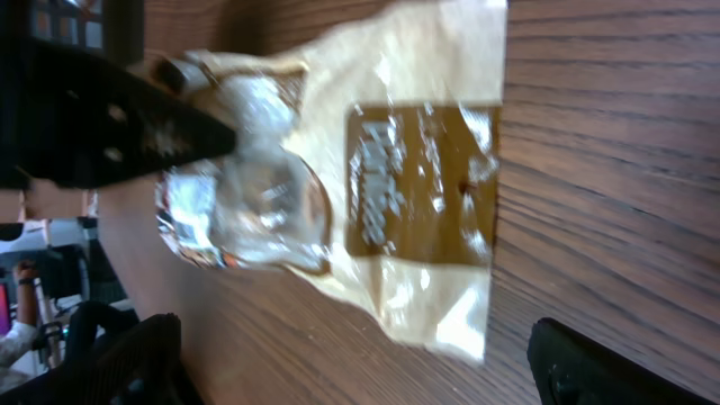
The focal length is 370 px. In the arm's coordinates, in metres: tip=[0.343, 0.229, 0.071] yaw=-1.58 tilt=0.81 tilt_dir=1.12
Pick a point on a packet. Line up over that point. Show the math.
Packet: pixel (351, 189)
Where the gripper would land: (490, 269)
Gap right in the image: about -0.074 m
Gap up in the image: about 0.029 m
Image right, in the arm's axes = (cos(yaw), sin(yaw)) = (cos(-1.58), sin(-1.58)) = (-0.009, -1.000)
Image up, in the arm's axes = (-sin(yaw), cos(yaw)) = (1.000, -0.009)
Move = gap right * image right + gap up * image up = -0.074 * (-0.009, -1.000) + 0.029 * (1.000, -0.009) = (0.030, 0.074) m
Goal = tip + move = (0.343, 0.229) + (0.030, 0.074) = (0.373, 0.303) m
Distance to move = sqrt(0.030^2 + 0.074^2) = 0.080 m
Lined up before moving (within 0.02 m)? 0.080 >= 0.02, so no
